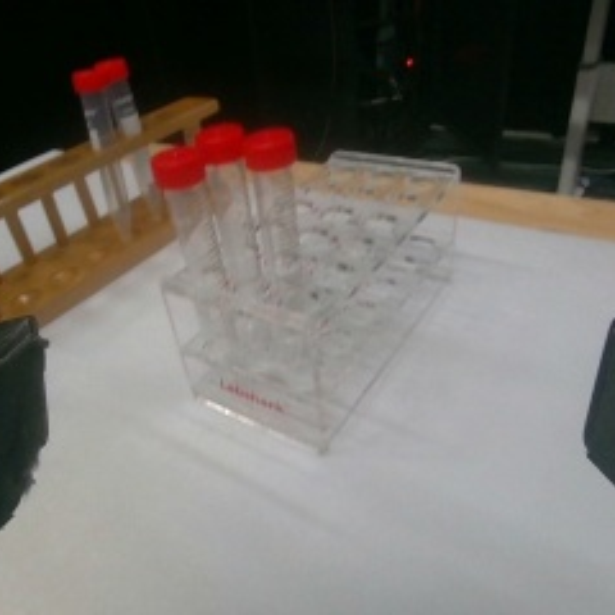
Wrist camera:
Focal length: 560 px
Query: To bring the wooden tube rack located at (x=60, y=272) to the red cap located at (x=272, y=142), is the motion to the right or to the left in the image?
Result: right
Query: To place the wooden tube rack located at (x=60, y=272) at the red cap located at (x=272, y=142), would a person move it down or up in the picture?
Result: up
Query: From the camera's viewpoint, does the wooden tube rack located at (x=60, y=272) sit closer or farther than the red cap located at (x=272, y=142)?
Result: farther
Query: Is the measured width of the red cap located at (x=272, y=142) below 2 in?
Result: Yes.
